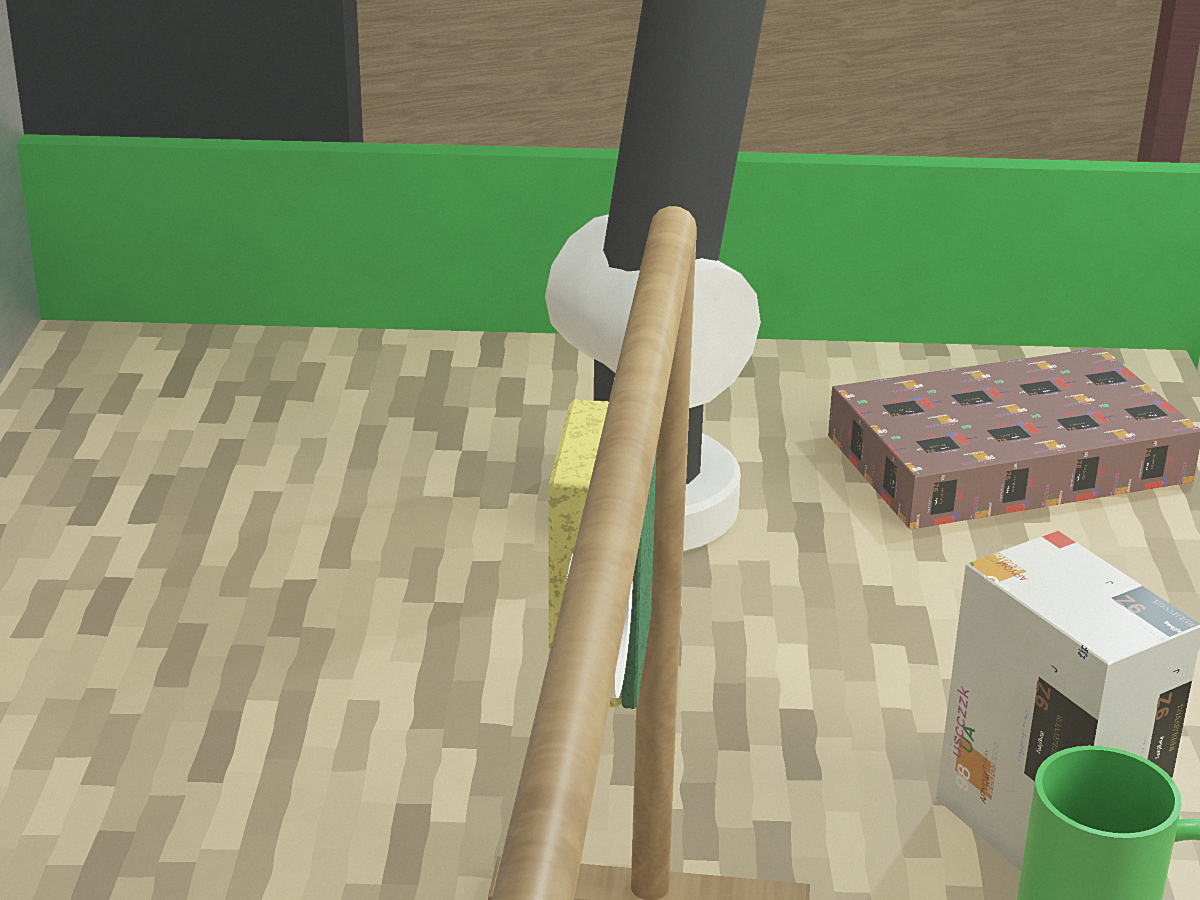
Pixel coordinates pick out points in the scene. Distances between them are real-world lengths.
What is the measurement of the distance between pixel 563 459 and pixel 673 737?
24.5 centimetres

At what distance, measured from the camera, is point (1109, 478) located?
4.427ft

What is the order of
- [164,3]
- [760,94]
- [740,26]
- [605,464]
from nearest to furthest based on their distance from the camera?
1. [605,464]
2. [740,26]
3. [164,3]
4. [760,94]

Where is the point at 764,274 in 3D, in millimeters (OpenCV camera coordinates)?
(128, -136, 1534)

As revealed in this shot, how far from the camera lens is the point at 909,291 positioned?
153.8cm

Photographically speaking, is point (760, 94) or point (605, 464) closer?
point (605, 464)

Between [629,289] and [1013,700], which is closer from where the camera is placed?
[1013,700]

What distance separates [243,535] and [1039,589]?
1.816 ft

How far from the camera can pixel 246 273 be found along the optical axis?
60.92 inches

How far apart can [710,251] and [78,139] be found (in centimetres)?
56.0

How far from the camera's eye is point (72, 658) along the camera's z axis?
3.859 feet

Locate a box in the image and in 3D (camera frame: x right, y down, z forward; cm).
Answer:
(1011,436), at (28.0, -0.9, 134.4)

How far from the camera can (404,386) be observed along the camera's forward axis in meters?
1.483

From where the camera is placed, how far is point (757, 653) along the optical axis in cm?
119.1

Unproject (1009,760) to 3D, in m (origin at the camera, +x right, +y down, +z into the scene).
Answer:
(0.209, 0.159, 1.009)

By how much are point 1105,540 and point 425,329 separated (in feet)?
1.840

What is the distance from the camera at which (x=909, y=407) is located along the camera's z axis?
1.378 m

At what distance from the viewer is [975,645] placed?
100.9 cm
